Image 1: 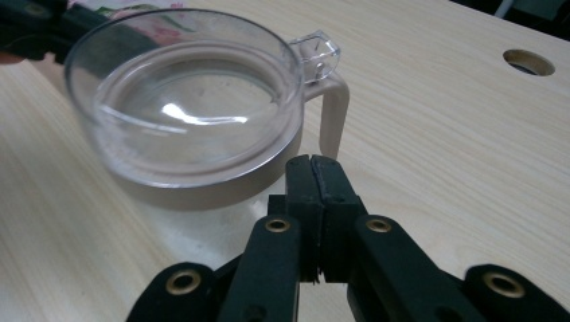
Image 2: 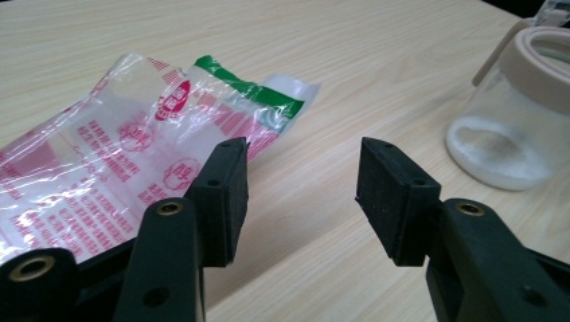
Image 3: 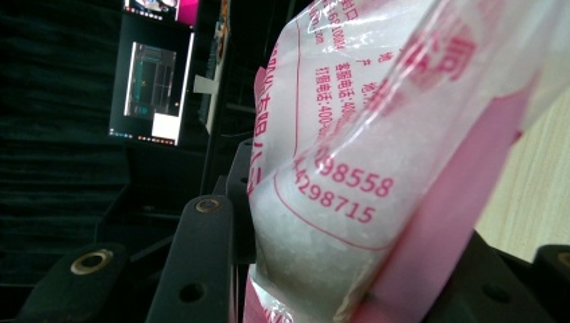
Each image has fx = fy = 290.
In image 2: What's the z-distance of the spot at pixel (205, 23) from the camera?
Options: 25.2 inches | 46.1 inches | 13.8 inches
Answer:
13.8 inches
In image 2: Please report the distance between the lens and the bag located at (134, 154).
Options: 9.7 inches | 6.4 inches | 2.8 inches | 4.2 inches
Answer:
6.4 inches
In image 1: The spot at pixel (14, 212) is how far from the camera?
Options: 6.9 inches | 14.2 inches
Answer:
6.9 inches
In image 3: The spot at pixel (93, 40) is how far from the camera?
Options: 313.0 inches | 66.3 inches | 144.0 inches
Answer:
66.3 inches
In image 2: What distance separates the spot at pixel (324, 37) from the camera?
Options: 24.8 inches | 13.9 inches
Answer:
13.9 inches
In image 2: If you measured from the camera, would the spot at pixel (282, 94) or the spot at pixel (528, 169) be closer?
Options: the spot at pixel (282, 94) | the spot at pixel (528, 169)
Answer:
the spot at pixel (282, 94)
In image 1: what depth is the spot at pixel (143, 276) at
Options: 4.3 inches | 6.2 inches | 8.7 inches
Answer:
6.2 inches
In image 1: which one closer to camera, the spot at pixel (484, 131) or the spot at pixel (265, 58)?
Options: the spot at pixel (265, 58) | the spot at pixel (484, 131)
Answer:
the spot at pixel (265, 58)
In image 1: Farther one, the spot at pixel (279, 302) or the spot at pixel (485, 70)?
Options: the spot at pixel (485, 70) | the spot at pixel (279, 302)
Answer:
the spot at pixel (485, 70)
